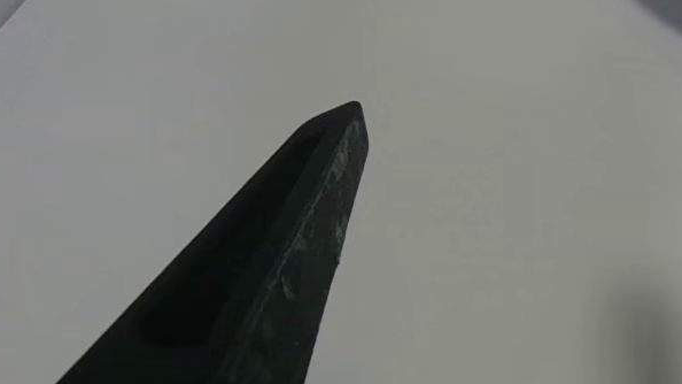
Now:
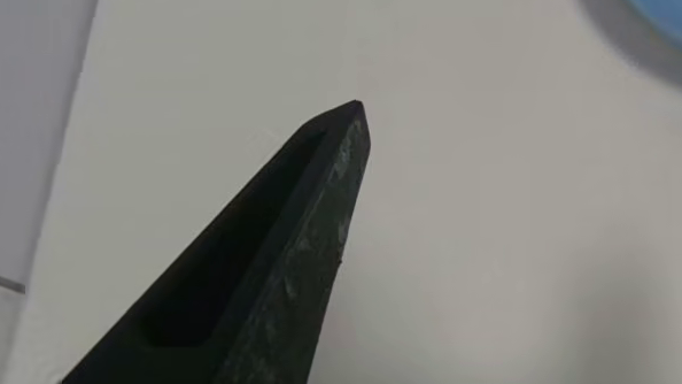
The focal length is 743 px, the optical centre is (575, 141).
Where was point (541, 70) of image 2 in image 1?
[557, 7]
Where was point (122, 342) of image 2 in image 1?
on the gripper
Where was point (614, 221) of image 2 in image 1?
[607, 139]
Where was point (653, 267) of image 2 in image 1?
[642, 185]
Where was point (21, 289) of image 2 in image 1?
out of view
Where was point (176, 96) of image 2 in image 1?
out of view
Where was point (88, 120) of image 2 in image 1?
out of view
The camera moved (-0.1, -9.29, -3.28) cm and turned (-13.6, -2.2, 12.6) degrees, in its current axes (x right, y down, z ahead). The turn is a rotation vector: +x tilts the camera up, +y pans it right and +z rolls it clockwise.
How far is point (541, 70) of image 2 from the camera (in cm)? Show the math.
In image 1: (557, 7)
Lens distortion: small
With the camera's turn undone = (557, 7) rotated by (13.6, 2.2, -12.6) degrees = (534, -181)
Disparity in y = -181 - 70 = -251 px
Pixels from centre = -181 - 141 = -322 px
Depth = (focal length · move down - pixels from centre · move ahead) / disparity = (743 · (-9.29) - (-322) · (-3.28)) / (-251) = (-6902.47 - 1056.16) / (-251) = -7958.63 / (-251) = 31.7 cm
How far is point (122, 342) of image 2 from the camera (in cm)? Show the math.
In image 1: it moves with the camera, so can't triangulate
Depth ≈ 7.4 cm
